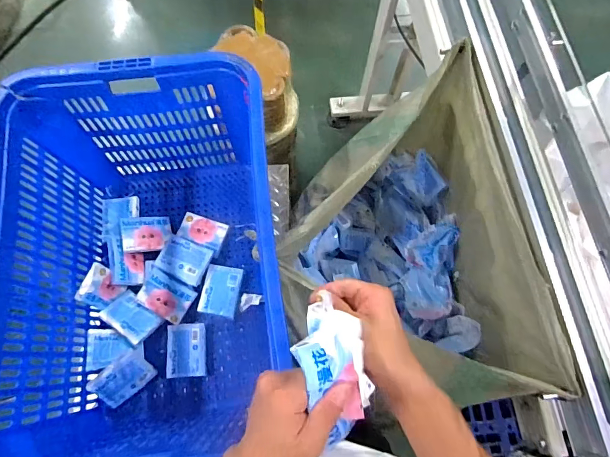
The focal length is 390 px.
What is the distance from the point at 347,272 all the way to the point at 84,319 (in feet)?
2.110

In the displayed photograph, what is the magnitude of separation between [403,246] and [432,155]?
0.248m

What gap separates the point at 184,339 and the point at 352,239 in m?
0.474

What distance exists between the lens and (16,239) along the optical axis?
738 mm

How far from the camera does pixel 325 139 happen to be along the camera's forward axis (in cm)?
210.3

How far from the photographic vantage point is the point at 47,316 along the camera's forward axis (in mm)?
796

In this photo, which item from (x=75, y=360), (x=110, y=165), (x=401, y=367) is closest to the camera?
(x=401, y=367)

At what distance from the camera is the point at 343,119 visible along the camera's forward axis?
197.8 centimetres

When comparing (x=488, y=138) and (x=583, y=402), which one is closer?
(x=583, y=402)

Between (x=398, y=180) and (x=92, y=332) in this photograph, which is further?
(x=398, y=180)

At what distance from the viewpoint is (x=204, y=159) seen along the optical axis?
1.096m

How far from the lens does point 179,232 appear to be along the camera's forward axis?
1.040m

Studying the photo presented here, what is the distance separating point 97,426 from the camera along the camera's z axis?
0.841 meters

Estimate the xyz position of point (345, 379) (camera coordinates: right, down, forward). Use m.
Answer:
(0.035, 0.130, 0.337)

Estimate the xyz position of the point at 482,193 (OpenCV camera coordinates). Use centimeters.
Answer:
(34.1, -6.7, 74.9)

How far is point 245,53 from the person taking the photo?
3.494 ft

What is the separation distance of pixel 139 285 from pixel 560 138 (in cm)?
98.0

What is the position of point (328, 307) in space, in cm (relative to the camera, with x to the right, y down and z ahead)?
(2.4, 8.1, 39.7)

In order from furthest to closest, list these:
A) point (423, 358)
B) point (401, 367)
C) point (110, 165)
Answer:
point (110, 165), point (423, 358), point (401, 367)

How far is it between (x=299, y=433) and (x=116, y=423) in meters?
0.730

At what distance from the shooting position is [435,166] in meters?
0.955

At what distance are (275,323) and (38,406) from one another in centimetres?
51.7

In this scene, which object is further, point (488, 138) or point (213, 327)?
point (213, 327)
